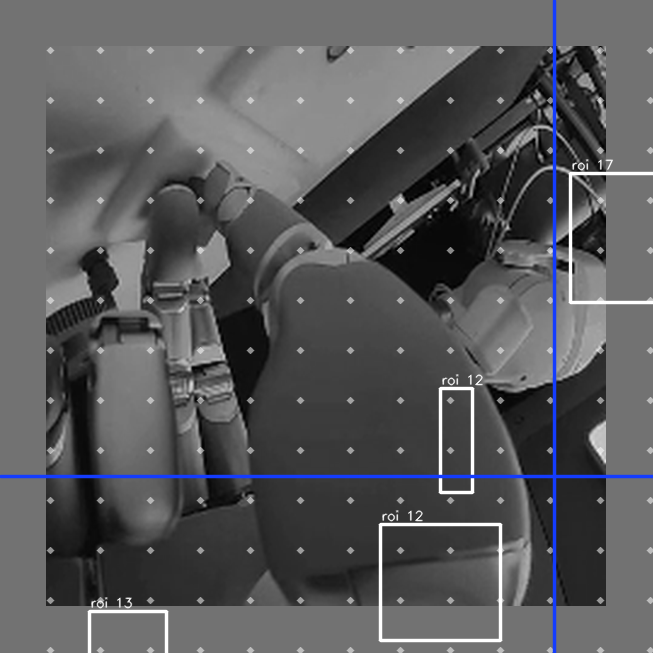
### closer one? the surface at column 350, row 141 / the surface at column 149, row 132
The surface at column 149, row 132

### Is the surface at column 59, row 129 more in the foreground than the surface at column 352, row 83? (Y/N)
Y

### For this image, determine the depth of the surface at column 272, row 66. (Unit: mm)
93 mm

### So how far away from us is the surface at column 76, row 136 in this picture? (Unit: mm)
69 mm

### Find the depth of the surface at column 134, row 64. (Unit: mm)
66 mm

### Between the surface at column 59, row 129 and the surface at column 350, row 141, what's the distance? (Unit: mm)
165 mm

